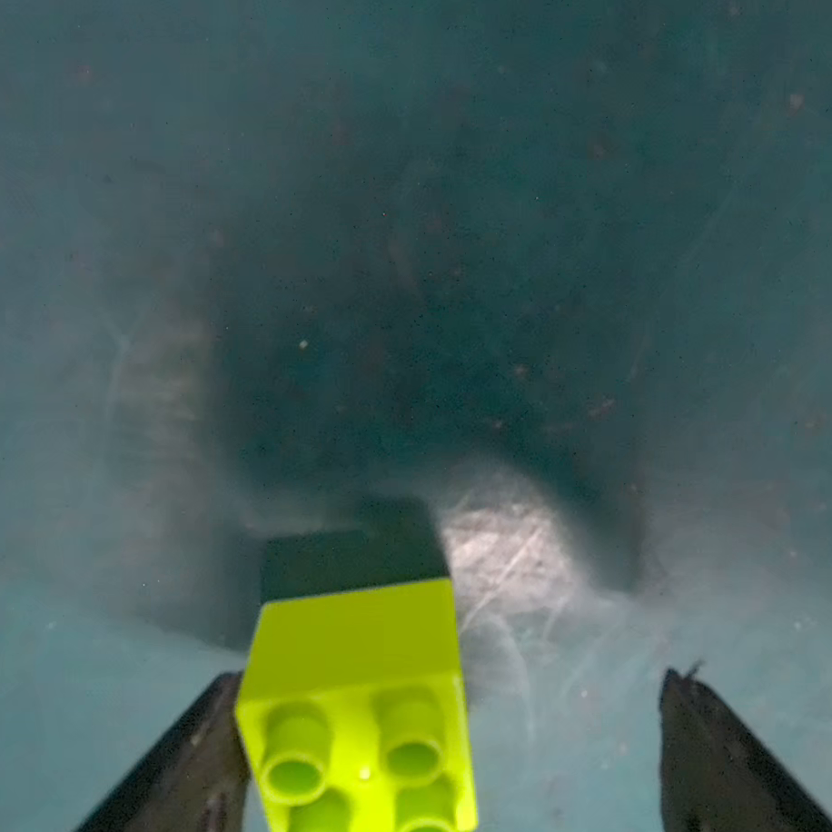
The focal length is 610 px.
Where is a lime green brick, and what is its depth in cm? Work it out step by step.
Pixel: (352, 686)
Edge pixels: (245, 747), (466, 719)
Apparent span = sqrt((466 - 245)^2 + (747 - 719)^2) = 223 px
Actual span: about 3.1 cm
Distance from the camera = focal length * actual span / apparent span = 610 * 3.1 / 223 = 8.5 cm
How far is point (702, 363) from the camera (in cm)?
9.1
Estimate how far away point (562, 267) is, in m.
0.085
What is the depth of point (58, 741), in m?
0.106
